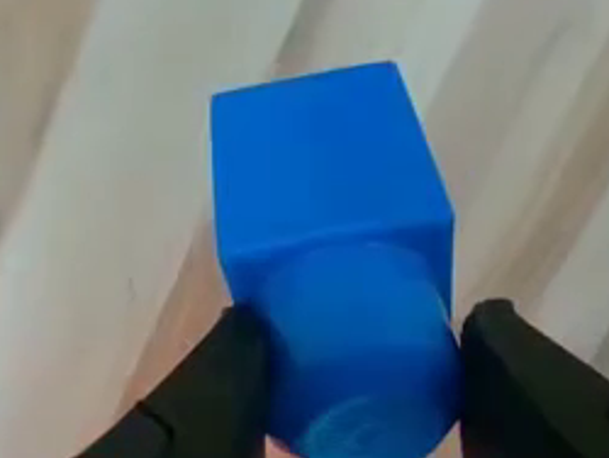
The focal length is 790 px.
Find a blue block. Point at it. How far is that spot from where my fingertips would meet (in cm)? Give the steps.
Where the fingertips would meet: pixel (350, 335), depth: about 11.0 cm
Blue block: pixel (332, 200), depth: about 10.4 cm
Ahead = object depth - fingertip depth = 10.4 - 11.0 = -0.6 cm
Right of the fingertips: about -0.3 cm
Down from the fingertips: about -1.9 cm
Distance = sqrt(ahead^2 + right^2 + down^2) = sqrt((-0.6)^2 + (-0.3)^2 + (-1.9)^2) = 2.0 cm
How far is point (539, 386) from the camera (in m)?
0.08
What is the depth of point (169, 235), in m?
0.20
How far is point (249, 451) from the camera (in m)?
0.07
